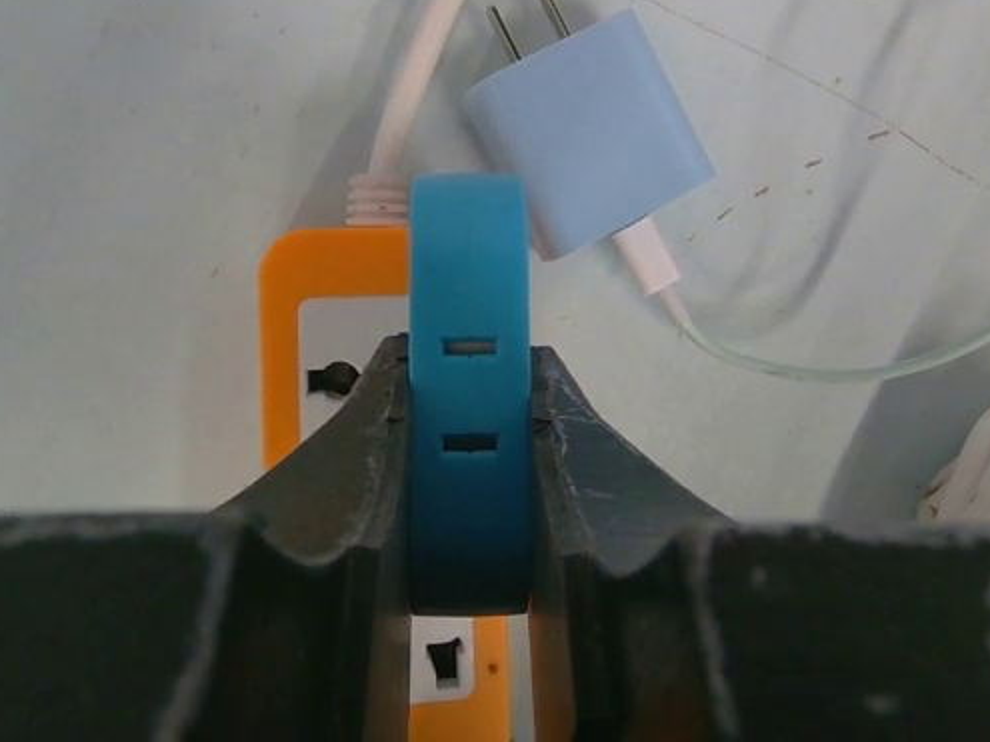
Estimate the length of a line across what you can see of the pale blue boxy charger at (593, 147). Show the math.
Physical span ≈ 4.1 cm
Edge pixels: (543, 50), (632, 222)
Span in pixels = √((632 − 543)² + (222 − 50)²) = 194 px
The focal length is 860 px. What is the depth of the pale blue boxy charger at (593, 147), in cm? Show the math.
Depth = focal length × physical span ÷ span in pixels = 860 × 4.1 ÷ 194 = 18.2 cm
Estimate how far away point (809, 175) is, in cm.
21.1
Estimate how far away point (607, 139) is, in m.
0.182
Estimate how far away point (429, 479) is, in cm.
11.1
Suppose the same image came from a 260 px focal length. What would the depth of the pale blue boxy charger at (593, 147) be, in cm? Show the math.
Depth = focal length × physical span ÷ span in pixels = 260 × 4.1 ÷ 194 = 5.5 cm
